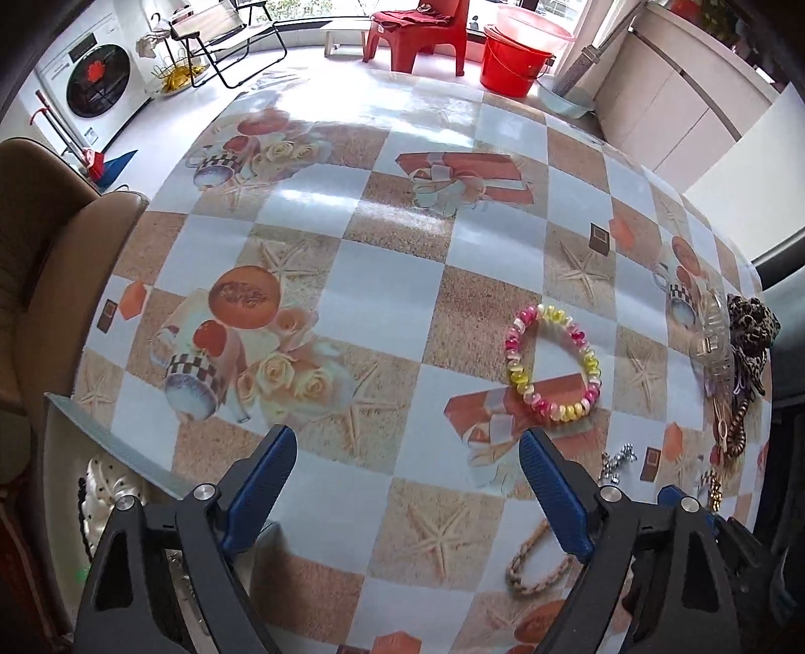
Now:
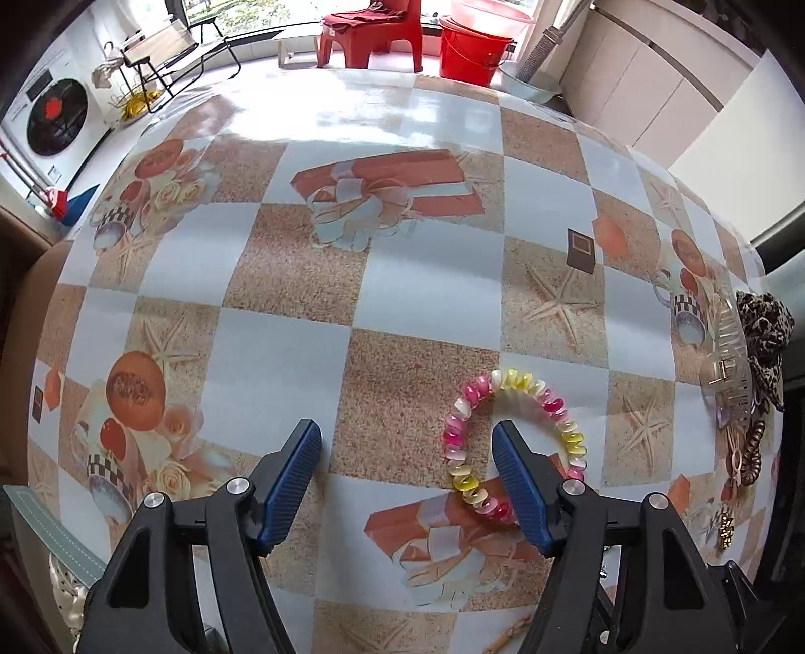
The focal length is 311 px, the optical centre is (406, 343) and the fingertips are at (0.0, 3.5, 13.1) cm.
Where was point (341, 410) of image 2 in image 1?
[435, 319]
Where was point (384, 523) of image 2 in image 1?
[459, 407]
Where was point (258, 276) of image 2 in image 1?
[374, 221]
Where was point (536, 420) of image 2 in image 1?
[566, 347]
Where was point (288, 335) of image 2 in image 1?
[396, 264]
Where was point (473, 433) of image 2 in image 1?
[524, 346]
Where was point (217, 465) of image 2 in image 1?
[326, 355]
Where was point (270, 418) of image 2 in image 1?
[379, 320]
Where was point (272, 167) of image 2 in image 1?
[379, 146]
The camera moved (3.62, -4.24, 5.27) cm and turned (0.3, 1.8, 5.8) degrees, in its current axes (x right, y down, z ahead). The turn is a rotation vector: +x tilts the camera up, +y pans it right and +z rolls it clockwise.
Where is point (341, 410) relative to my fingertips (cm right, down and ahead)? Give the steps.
In image 1: (435, 319)
Lens distortion: small
Corrected for the turn = (435, 319) rotated by (-0.3, -1.8, -5.8) degrees = (423, 318)
Disparity in y = 318 - 410 = -92 px
Pixels from centre = 318 - 343 = -25 px
Depth = (focal length · move down - pixels from centre · move ahead) / disparity = (311 · (-4.24) - (-25) · 5.27) / (-92) = (-1318.64 - (-131.75)) / (-92) = -1186.89 / (-92) = 12.9 cm
Right of the camera ≈ -2.8 cm
Down from the camera ≈ 2.9 cm
From the fingertips = (right, down, depth) - fingertips = (-2.8, 2.9, 12.9) - (0.0, 3.5, 13.1) = (-2.8, -0.6, -0.2) cm
Would the fingertips close on that exact spot? maybe
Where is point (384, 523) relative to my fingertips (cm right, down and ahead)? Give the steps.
In image 1: (459, 407)
Lens distortion: too large to triangulate
Depth ≈ 11.4 cm
Right of the camera ≈ -0.9 cm
Down from the camera ≈ 7.5 cm
From the fingertips = (right, down, depth) - fingertips = (-0.9, 7.5, 11.4) - (0.0, 3.5, 13.1) = (-0.9, 4.0, -1.7) cm
Would the fingertips close on that exact spot? no
